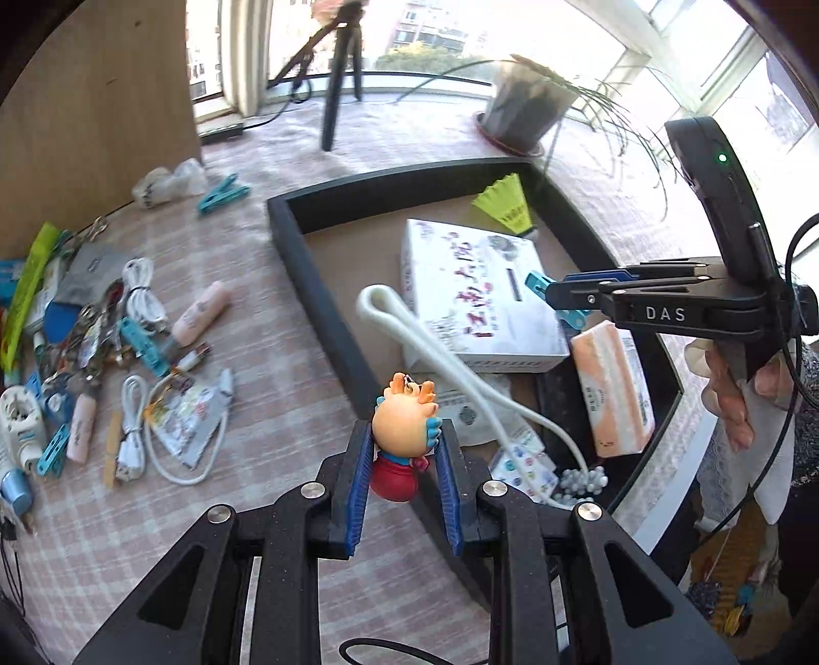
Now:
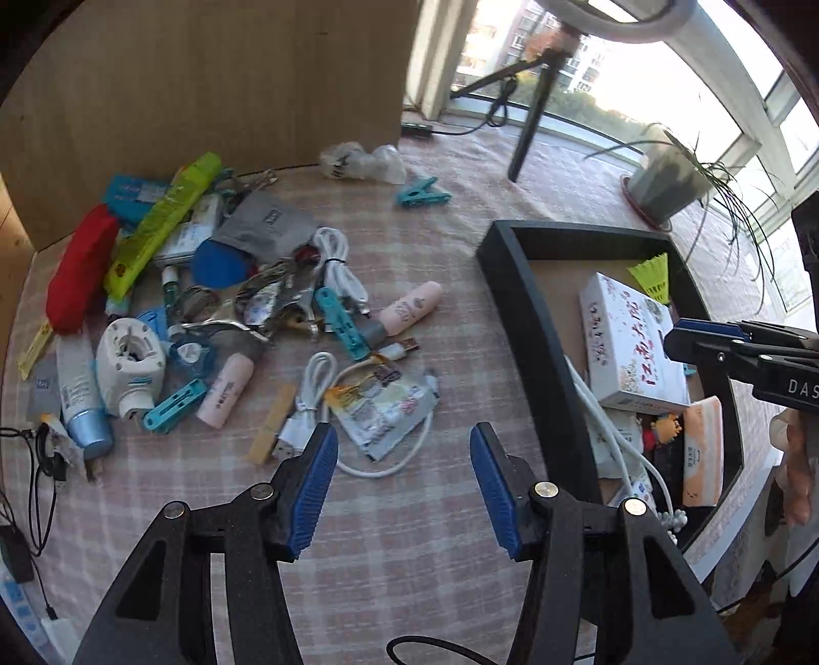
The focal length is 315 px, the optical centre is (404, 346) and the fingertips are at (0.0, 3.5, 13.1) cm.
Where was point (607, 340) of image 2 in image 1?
[414, 294]
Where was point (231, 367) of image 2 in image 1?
[79, 408]
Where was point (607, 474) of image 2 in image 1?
[467, 441]
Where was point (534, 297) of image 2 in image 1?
[303, 270]
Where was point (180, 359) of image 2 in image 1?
[51, 410]
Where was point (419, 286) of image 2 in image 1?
[206, 289]
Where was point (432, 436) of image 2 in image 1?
[235, 435]
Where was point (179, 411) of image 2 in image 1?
[57, 454]
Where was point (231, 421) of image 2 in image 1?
[91, 454]
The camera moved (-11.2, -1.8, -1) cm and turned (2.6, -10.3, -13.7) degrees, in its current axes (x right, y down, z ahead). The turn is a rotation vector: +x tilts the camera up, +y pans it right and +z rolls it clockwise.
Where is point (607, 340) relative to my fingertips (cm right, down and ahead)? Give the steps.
Match in image 1: (414, 294)
Lens distortion: too large to triangulate
Depth ≈ 22.6 cm
Right of the camera ≈ 17.1 cm
Down from the camera ≈ -0.5 cm
Offset = (right, down, depth) - fingertips = (17.1, -0.5, 22.6) - (0.0, 3.5, 13.1) = (17.1, -4.0, 9.5) cm
Between the fingers? no
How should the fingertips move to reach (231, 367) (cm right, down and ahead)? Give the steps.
Match in image 1: (79, 408)
Lens distortion: too large to triangulate
Depth ≈ 19.1 cm
Right of the camera ≈ -11.8 cm
Down from the camera ≈ 1.4 cm
Offset = (right, down, depth) - fingertips = (-11.8, 1.4, 19.1) - (0.0, 3.5, 13.1) = (-11.8, -2.1, 6.0) cm
Between the fingers? no
